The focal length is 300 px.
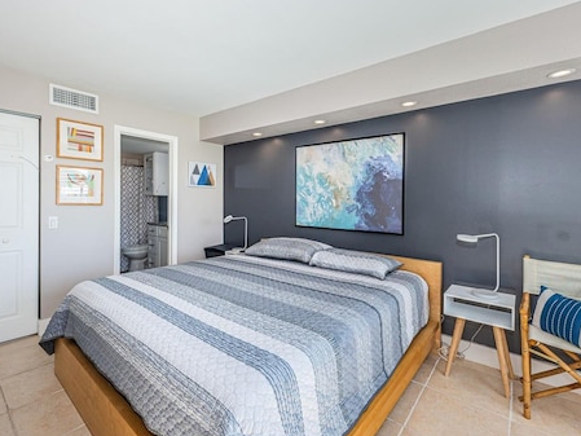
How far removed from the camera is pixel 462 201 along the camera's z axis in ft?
8.46

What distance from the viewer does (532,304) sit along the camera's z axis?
2.32m

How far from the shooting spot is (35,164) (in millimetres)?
2897

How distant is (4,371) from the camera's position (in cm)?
239

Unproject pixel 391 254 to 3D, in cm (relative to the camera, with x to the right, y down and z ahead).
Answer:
(100, 35, 302)

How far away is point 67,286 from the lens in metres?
3.17

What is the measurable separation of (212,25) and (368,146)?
5.83 ft

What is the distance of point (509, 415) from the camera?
1940mm

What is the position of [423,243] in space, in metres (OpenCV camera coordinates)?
(1.23, 0.23, 2.81)

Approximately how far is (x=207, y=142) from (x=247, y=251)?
1.82 metres

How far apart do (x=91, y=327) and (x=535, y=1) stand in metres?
3.25

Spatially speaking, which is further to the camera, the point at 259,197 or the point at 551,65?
the point at 259,197

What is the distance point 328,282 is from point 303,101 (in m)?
1.81

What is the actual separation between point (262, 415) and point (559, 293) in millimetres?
2247

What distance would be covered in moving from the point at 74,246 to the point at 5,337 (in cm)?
94

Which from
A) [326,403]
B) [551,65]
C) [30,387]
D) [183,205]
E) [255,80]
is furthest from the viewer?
[183,205]

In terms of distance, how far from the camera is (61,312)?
215 cm

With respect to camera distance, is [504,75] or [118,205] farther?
[118,205]

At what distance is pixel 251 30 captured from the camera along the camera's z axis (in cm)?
206

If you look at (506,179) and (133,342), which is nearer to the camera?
(133,342)

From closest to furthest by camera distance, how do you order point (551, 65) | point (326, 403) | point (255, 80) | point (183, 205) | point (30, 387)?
point (326, 403)
point (551, 65)
point (30, 387)
point (255, 80)
point (183, 205)

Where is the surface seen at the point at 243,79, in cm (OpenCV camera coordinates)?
(-45, -135, 290)

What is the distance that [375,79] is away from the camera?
8.34ft
